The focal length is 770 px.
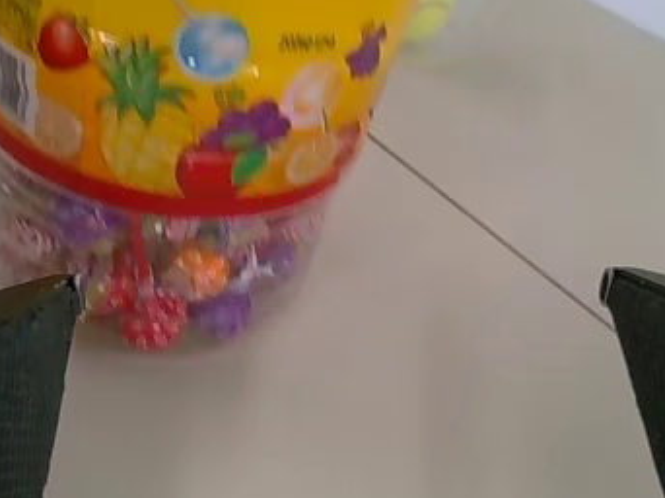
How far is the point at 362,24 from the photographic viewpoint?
16.8 cm

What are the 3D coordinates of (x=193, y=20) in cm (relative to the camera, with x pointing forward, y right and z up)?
(15.2, -2.8, 4.5)

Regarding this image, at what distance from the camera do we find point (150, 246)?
198 mm

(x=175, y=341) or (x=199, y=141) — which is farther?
(x=175, y=341)

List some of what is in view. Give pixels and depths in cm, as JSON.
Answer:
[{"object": "jar", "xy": [172, 71], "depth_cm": 15.8}]

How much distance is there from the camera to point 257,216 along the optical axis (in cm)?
19.7

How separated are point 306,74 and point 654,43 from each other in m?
0.528

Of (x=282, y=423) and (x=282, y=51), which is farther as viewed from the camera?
(x=282, y=423)

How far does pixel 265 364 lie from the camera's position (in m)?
0.243

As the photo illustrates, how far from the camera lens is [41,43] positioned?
159mm

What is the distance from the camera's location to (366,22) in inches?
6.61

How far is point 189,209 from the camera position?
188 mm

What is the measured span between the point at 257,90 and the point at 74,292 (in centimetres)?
7.9

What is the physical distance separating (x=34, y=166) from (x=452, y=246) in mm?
186

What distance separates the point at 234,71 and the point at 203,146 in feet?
0.068

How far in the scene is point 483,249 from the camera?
1.069 ft

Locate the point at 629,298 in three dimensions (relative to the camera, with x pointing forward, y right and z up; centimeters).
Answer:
(9.9, 3.8, -0.6)
